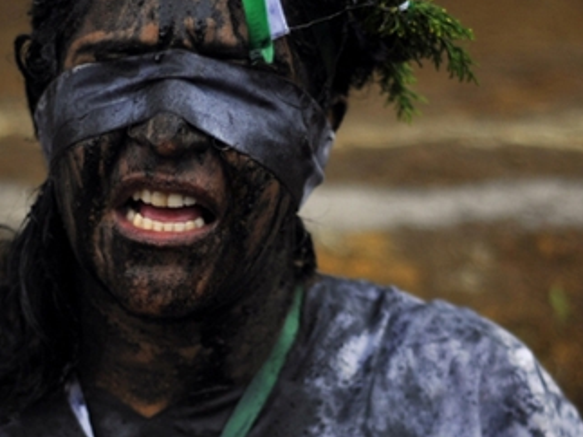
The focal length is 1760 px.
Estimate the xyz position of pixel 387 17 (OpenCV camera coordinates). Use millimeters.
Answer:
(159, -336, 3008)

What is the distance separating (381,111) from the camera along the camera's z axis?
24.2 feet

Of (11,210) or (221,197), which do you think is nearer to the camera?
(221,197)

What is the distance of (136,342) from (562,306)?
2708 mm

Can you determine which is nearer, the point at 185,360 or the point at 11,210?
the point at 185,360

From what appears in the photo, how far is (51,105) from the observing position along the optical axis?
2.91 meters

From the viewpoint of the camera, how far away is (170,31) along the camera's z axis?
2.83m

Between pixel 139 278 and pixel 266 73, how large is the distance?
394 mm

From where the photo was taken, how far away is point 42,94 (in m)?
3.02

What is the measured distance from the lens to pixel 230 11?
285 centimetres

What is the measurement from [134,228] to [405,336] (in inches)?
24.0

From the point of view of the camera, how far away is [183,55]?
9.24ft

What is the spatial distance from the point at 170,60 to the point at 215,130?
0.14 metres

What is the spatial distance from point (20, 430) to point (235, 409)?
38 centimetres

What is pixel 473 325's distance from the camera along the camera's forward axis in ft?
10.4

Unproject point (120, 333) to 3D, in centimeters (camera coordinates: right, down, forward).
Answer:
(-30, 20, 303)

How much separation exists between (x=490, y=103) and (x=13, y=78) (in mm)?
2023

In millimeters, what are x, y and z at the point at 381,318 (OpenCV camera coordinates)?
(161, 179, 3163)

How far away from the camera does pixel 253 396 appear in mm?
2996

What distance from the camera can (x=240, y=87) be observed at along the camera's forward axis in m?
2.83

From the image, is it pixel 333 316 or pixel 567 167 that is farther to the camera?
pixel 567 167
